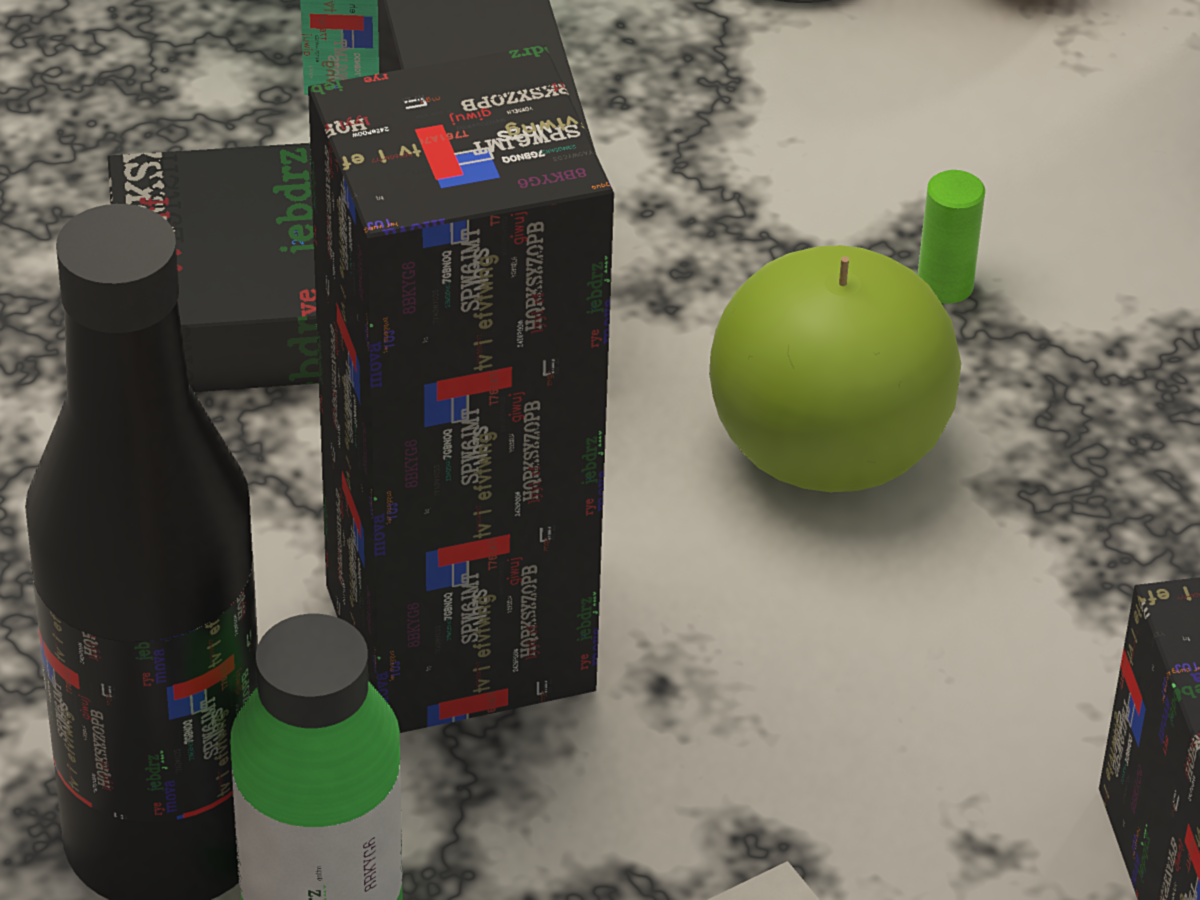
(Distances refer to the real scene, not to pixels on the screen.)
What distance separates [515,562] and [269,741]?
11.4 cm

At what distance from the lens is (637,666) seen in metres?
1.20

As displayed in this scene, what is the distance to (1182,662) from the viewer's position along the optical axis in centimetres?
108.3

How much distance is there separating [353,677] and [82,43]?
0.43m

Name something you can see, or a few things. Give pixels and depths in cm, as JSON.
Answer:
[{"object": "cylinder", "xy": [951, 234], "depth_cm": 129.5}]

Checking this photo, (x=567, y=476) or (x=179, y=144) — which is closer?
(x=567, y=476)

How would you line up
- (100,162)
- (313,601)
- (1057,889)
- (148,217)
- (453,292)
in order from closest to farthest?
(148,217), (453,292), (1057,889), (313,601), (100,162)

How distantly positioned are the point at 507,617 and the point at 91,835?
0.454 ft

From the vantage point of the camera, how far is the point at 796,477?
1.23 meters

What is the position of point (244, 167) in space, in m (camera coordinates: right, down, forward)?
(-0.119, -0.095, 1.312)

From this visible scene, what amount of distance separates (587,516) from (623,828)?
0.10m

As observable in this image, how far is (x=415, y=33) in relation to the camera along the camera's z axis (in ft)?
4.16

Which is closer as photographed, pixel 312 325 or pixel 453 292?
pixel 453 292

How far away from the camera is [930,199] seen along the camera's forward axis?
1.29 meters

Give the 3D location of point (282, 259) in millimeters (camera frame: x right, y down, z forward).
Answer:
(-104, -62, 1280)

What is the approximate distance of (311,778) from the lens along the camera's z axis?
3.465ft

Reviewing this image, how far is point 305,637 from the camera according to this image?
1.05 metres

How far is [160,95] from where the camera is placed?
138.5 cm
